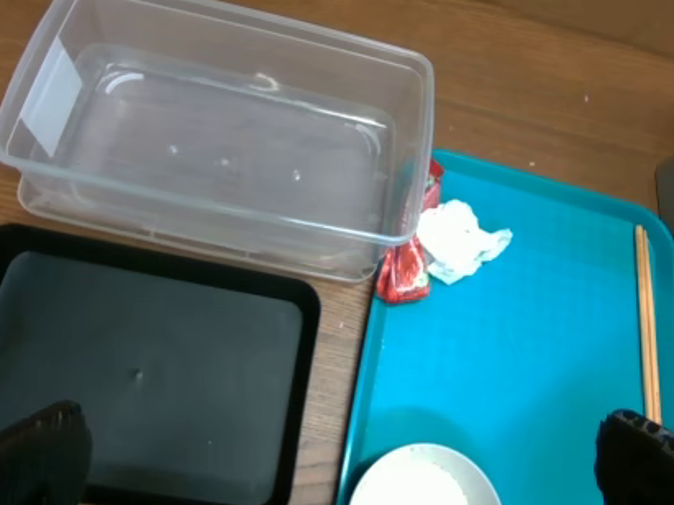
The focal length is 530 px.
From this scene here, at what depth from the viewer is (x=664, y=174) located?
1.905ft

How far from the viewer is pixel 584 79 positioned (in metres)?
0.627

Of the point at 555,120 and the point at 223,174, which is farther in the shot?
the point at 555,120

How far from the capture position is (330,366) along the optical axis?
45.9 centimetres

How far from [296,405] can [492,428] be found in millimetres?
173

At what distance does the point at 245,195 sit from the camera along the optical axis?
49.9 cm

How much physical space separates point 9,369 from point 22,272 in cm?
7.9

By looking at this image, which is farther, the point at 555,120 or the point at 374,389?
the point at 555,120

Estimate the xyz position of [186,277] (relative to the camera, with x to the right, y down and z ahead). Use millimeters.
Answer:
(-130, 22, 461)

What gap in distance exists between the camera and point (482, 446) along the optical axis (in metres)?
0.456

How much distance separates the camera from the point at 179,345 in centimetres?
44.3

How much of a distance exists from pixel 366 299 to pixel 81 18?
0.344 m

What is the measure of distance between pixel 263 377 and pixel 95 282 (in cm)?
16.1

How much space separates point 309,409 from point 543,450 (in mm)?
209

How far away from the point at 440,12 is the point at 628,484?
634 mm

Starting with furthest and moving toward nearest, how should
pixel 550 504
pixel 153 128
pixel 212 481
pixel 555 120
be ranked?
pixel 555 120
pixel 153 128
pixel 550 504
pixel 212 481

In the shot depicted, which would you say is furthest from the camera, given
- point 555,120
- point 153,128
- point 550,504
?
point 555,120

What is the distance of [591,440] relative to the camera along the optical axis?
0.473 meters

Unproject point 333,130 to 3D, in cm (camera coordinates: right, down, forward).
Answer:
(-0.3, -12.4, 53.9)

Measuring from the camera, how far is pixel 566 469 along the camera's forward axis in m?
0.460

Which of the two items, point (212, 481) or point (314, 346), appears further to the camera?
point (314, 346)

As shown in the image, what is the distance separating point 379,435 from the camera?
1.461 ft

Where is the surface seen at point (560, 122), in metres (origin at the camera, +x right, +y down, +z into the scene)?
(0.254, -0.148, 0.597)
